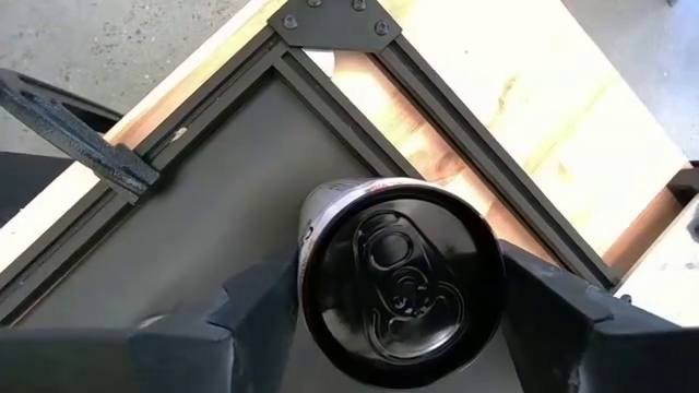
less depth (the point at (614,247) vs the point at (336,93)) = point at (336,93)
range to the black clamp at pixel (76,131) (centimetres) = 18.7
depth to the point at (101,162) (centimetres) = 19.1
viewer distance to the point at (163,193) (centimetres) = 22.7
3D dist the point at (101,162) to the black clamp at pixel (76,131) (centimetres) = 1.9
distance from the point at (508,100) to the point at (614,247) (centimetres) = 13.9
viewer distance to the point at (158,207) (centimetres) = 22.8
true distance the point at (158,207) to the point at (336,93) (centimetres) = 13.6
